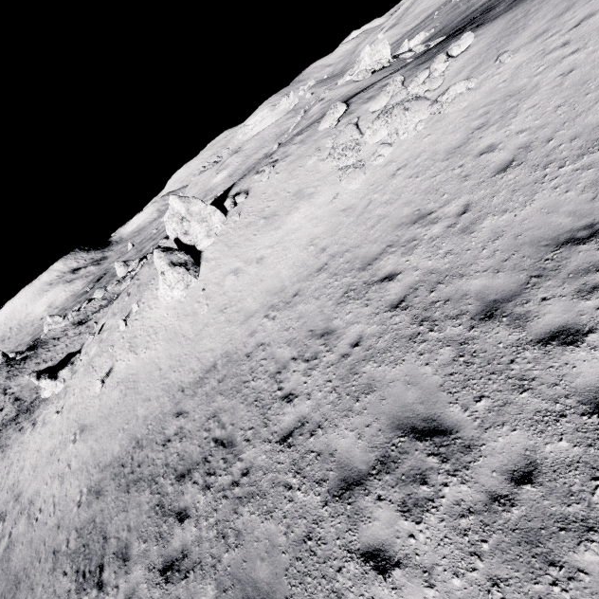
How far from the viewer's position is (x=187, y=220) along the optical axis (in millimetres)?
18845

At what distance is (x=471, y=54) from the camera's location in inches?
461

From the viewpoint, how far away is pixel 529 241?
575 cm

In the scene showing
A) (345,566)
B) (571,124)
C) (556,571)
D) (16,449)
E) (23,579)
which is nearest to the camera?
(556,571)

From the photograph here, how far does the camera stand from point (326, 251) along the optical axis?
449 inches

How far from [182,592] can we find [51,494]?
442 inches

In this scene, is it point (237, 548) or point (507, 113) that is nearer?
point (237, 548)

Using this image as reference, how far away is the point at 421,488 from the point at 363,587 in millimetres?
1581

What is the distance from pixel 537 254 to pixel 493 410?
3.00 m

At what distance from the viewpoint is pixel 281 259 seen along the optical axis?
1347 cm

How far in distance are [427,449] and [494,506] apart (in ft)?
3.58

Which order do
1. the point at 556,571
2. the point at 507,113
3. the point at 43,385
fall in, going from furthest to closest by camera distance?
the point at 43,385
the point at 507,113
the point at 556,571

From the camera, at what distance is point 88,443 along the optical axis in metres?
14.3

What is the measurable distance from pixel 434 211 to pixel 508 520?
6.93 metres

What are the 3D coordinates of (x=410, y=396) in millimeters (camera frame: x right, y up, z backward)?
(2047, -1785, -5601)

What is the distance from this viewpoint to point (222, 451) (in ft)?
28.0

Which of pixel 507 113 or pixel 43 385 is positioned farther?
pixel 43 385

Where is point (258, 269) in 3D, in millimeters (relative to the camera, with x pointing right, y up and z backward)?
(-1946, 1412, -14230)

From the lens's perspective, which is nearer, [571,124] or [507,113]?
[571,124]

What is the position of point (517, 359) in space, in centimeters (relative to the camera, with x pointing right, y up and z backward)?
(334, -92, -467)

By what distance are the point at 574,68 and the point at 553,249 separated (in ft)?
18.2

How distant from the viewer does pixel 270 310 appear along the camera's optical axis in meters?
11.8

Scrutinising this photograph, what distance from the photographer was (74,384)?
68.6 ft
